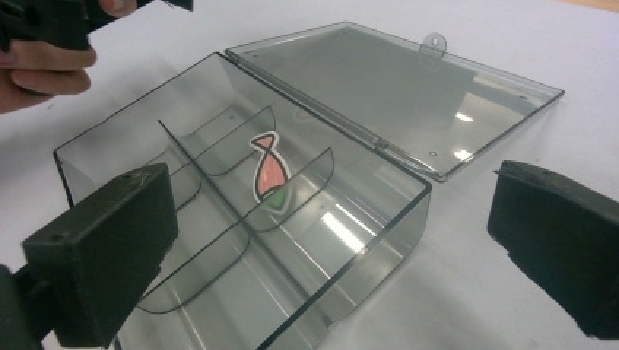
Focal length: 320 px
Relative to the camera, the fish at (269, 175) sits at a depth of 0.19 m.
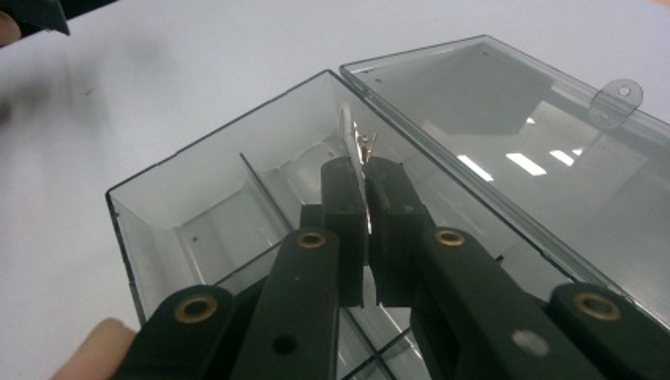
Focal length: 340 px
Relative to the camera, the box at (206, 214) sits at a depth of 0.19 m.
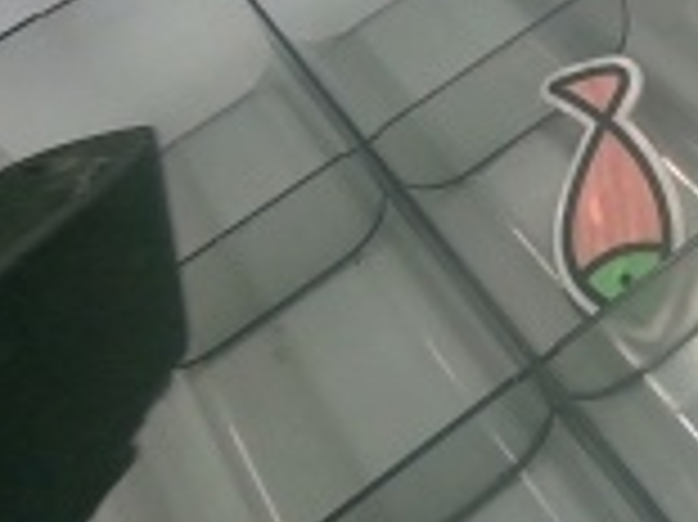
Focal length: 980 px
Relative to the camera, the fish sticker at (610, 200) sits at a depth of 0.17 m.
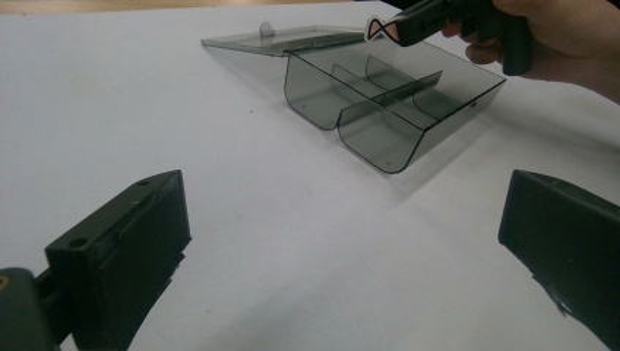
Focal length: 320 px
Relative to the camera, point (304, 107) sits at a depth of 0.26 m.
